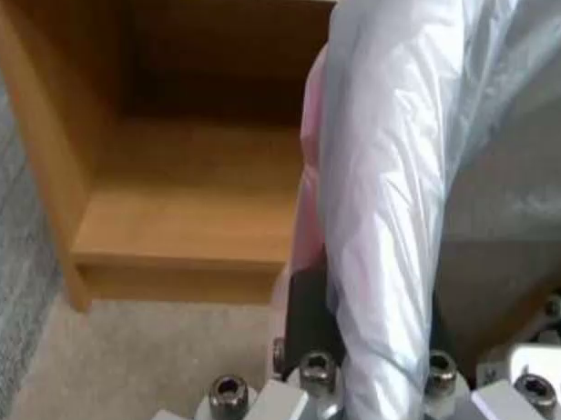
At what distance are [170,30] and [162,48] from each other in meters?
0.025

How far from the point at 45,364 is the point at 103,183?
159 mm

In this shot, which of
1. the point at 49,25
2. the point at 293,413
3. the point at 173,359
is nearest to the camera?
the point at 293,413

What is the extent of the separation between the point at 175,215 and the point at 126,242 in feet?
0.182

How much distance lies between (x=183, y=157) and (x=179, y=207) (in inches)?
2.82

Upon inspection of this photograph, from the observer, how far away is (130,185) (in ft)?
1.724

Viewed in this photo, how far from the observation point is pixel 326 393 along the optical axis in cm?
9.9

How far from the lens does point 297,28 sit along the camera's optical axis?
658 millimetres

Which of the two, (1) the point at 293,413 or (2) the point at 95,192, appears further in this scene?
(2) the point at 95,192

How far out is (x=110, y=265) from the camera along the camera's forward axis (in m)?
0.470

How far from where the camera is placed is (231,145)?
58.2 cm

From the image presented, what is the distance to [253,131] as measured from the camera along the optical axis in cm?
60.4

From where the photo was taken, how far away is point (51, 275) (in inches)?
21.08

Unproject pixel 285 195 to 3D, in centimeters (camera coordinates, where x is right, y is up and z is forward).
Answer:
(0.7, 1.3, 53.1)

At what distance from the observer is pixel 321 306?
0.122m

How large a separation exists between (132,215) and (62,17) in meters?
0.156

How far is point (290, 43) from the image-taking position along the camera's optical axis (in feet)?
2.191

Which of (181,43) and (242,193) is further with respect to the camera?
(181,43)

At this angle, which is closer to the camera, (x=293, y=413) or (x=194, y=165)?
(x=293, y=413)

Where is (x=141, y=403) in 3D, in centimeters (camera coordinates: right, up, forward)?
(-13.6, -14.3, 44.1)

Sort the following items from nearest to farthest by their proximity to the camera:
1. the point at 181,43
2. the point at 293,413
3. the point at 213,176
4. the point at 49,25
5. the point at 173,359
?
the point at 293,413
the point at 49,25
the point at 173,359
the point at 213,176
the point at 181,43

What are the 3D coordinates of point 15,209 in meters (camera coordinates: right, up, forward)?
(-0.340, -0.001, 0.598)

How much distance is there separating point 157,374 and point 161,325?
0.046 meters
